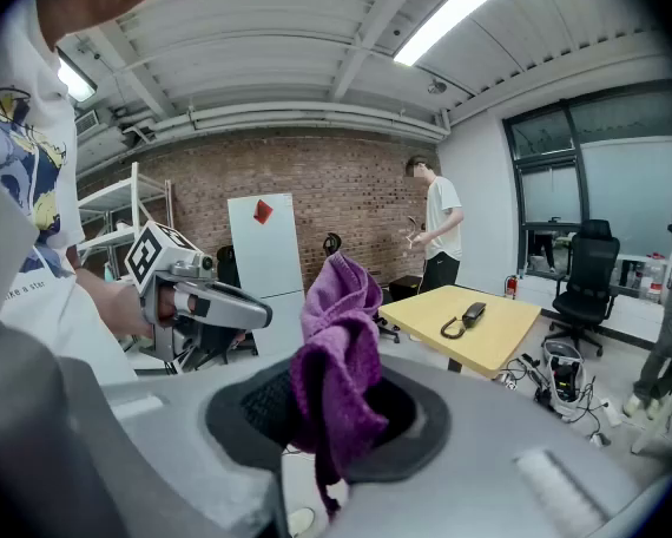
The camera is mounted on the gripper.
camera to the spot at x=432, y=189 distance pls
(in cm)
Approximately 115.7 cm.
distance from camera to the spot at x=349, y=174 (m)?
2.095 m.
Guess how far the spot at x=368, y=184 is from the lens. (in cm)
About 219.6 cm.
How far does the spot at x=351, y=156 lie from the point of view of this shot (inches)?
81.4 in or so.
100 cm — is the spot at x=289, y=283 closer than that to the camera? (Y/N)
N
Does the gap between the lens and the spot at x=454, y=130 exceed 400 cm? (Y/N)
N
